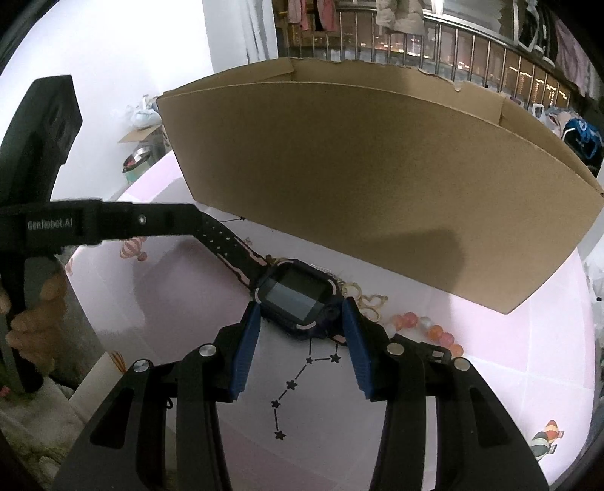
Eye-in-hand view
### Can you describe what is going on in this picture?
A gripper with dark blue tips is at a black watch on a pale, printed tabletop, with a bead bracelet and a large cardboard box close by and a second gripper arm on the left.

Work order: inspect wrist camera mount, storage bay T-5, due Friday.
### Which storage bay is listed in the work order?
The work order lists storage bay T-5.

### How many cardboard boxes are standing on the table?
One box

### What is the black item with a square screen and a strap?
It is a wristwatch.

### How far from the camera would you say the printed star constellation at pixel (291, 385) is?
4.4 inches

